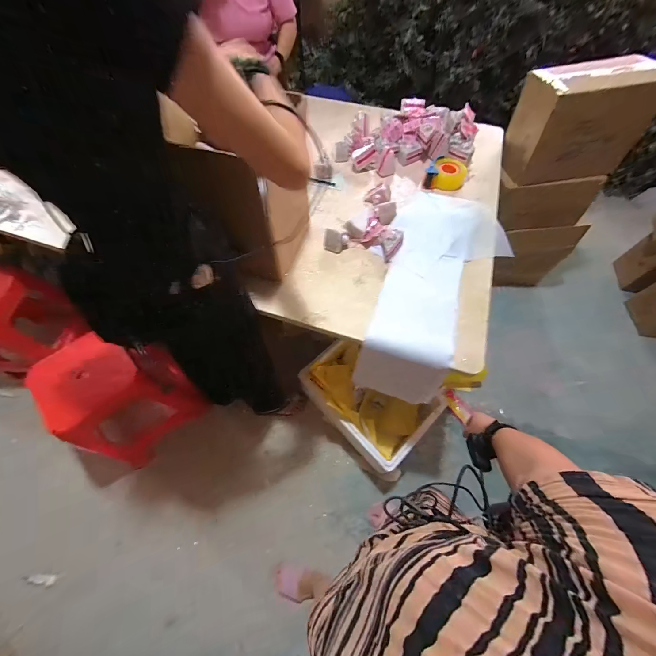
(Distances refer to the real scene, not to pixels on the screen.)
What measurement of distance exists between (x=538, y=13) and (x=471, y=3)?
382 millimetres

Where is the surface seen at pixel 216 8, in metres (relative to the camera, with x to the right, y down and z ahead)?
(-0.426, -1.224, 1.091)

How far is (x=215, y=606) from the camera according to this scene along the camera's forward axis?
3.615 feet

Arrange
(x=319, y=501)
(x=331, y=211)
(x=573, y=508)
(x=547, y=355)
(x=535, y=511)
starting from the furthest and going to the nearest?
(x=547, y=355) > (x=319, y=501) > (x=331, y=211) > (x=535, y=511) > (x=573, y=508)

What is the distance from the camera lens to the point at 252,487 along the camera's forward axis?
1.255 m

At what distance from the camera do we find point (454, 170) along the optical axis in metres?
1.047

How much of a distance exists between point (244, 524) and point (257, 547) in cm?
10.3

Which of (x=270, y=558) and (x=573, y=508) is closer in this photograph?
(x=573, y=508)

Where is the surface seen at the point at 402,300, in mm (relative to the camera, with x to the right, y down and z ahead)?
(212, -78, 807)

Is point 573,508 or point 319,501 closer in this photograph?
point 573,508

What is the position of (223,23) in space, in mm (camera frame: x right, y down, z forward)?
(-411, -1199, 1122)

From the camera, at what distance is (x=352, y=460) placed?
1257 mm

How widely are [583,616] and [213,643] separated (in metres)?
1.462

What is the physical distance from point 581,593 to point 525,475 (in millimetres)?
230

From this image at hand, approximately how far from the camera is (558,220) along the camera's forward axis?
1364mm

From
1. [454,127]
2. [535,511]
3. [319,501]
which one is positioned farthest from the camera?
[319,501]

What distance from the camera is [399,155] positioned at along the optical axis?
3.618 ft

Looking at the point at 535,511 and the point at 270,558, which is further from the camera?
the point at 270,558

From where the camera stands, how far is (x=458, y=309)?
0.772 metres

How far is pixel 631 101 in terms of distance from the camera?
943 millimetres

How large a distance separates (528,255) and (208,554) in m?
2.158

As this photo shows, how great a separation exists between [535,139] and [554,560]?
53.70 inches

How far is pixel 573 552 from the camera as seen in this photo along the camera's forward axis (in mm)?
172
